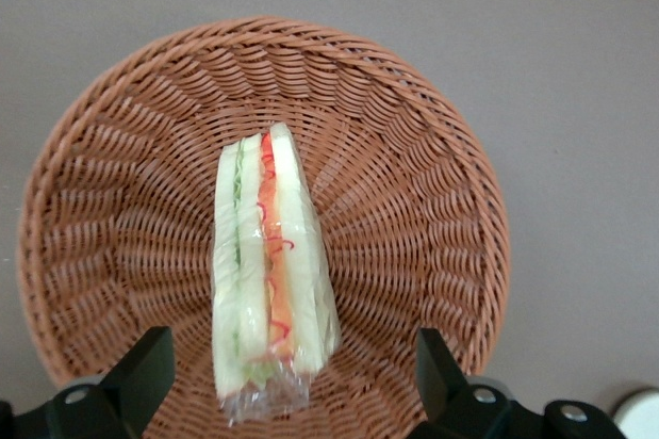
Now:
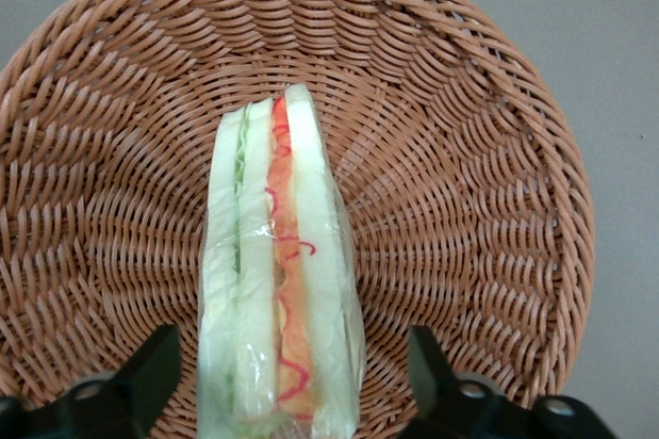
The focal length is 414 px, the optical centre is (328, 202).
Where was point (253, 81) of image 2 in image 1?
[246, 120]
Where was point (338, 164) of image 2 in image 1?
[313, 182]
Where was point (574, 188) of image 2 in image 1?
[491, 195]
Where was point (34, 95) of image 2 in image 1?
[81, 139]
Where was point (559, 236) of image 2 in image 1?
[482, 231]
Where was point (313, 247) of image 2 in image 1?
[292, 244]
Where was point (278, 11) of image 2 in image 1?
[263, 68]
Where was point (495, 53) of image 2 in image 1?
[426, 97]
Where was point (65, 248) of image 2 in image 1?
[100, 257]
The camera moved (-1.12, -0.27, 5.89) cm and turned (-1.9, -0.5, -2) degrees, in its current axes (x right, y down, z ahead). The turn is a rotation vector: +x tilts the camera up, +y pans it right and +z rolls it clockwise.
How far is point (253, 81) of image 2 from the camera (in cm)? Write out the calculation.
Same point in image 1: (246, 120)
Lens distortion: small
Without the rotation = (246, 120) rotated by (1.9, 0.5, 2) degrees = (252, 103)
Parallax in y = 103 - 81 = 22 px
Pixels from centre = 103 - 202 = -99 px
Depth = (focal length × move down - pixels from centre × move ahead) / parallax = (414 × (-0.27) - (-99) × 5.89) / 22 = (-111.78 - (-583.11)) / 22 = 471.33 / 22 = 21.4 cm
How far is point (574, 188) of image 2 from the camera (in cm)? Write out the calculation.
Same point in image 1: (491, 195)
Lens distortion: small
Without the rotation = (491, 195) rotated by (1.9, 0.5, 2) degrees = (496, 187)
Parallax in x = 496 - 574 = -78 px
Pixels from centre = 496 - 328 = 168 px
Depth = (focal length × move right - pixels from centre × move ahead) / parallax = (414 × (-1.12) - 168 × 5.89) / (-78) = (-463.68 - 989.52) / (-78) = -1453.2 / (-78) = 18.6 cm
